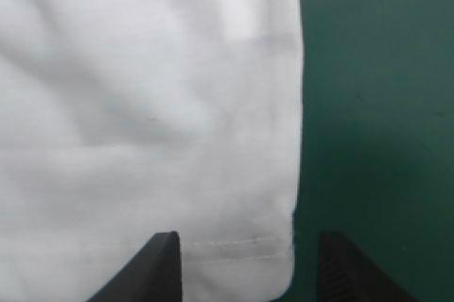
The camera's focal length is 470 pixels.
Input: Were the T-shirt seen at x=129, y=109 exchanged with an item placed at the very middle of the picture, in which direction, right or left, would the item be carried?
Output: left
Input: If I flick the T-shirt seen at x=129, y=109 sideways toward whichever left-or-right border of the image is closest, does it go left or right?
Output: left
